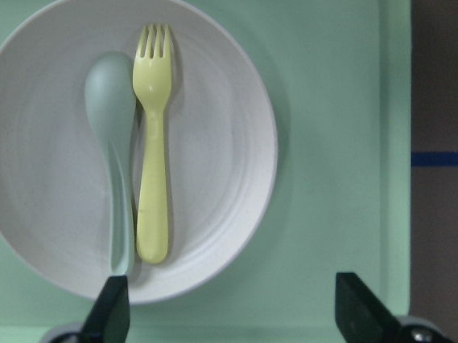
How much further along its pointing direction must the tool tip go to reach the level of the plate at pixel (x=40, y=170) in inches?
4.2 inches or so.
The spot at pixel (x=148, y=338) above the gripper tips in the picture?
No.
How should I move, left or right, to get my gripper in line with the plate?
My answer: left.
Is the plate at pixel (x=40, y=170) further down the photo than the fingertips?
No.
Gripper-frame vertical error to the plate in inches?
Just 1.3 inches up.
